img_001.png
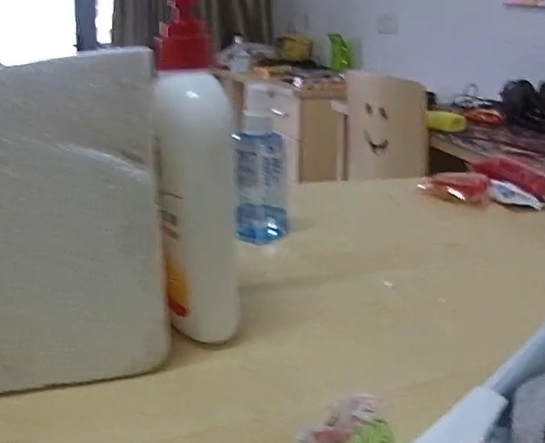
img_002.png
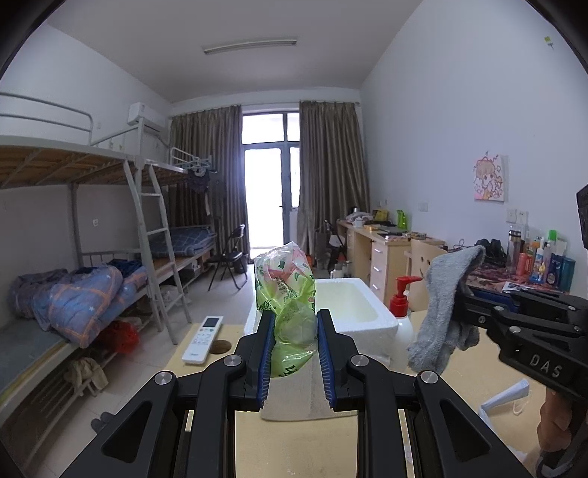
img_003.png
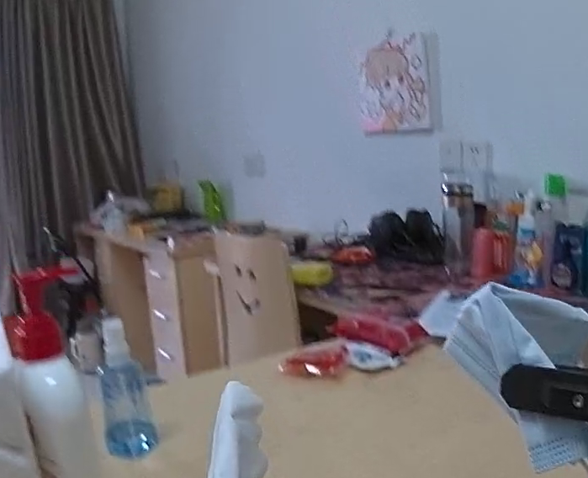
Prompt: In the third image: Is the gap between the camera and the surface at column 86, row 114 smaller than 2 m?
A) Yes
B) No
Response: B

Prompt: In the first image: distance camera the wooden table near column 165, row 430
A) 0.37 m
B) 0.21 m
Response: B

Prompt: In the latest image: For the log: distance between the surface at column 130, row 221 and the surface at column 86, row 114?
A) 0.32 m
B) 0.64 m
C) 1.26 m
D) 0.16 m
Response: C

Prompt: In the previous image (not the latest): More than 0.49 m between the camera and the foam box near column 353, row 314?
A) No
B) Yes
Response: A

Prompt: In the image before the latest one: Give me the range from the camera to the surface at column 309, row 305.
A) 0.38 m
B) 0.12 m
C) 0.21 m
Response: B

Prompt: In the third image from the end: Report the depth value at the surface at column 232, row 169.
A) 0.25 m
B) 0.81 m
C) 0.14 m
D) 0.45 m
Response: A

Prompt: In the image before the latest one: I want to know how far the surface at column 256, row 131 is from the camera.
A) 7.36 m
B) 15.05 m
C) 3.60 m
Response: C

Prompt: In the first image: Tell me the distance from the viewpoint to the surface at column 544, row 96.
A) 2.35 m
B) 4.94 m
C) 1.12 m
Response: C

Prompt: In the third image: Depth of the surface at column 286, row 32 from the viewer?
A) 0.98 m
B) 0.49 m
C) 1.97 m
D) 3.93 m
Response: C

